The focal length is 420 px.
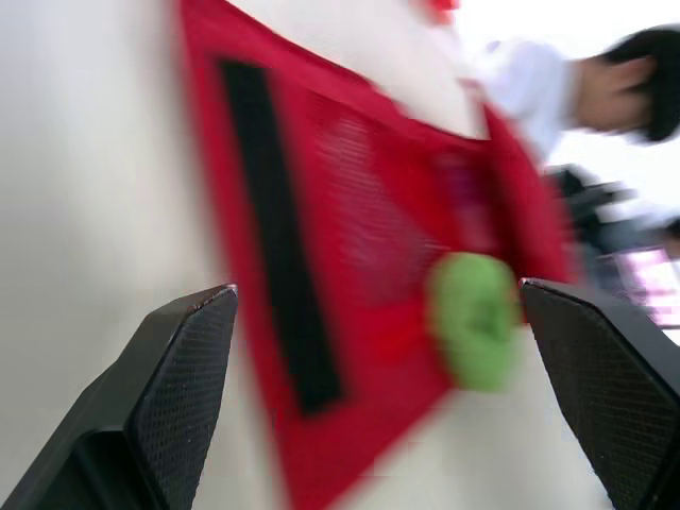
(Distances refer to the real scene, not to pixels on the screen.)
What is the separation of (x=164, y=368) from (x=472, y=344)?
0.177 meters

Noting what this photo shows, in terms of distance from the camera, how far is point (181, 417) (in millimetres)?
68

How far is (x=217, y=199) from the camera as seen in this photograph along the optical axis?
131 millimetres

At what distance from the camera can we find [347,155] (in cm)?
18.7

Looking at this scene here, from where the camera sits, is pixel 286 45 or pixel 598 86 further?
pixel 598 86

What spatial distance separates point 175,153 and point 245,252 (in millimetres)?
37

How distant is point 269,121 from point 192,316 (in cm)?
9.8

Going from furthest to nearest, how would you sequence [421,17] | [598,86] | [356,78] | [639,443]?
1. [598,86]
2. [421,17]
3. [356,78]
4. [639,443]

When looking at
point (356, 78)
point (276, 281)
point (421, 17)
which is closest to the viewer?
point (276, 281)

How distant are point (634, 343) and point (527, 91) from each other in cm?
93.5

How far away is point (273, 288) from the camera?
0.135 m

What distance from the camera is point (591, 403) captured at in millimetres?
74

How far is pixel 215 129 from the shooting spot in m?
0.137

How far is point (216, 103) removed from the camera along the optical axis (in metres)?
0.140

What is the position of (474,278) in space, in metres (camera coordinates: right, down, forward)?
(0.069, 0.011, 0.217)

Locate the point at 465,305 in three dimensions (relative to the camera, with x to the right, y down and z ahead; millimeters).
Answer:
(63, 25, 212)

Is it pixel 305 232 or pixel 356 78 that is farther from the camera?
pixel 356 78

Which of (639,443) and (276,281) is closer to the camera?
(639,443)

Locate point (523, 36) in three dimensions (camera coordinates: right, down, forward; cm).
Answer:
(37.4, -45.4, 85.1)

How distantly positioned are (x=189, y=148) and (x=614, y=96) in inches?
41.06

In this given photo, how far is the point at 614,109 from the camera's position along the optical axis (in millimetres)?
904

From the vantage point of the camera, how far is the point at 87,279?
97 millimetres
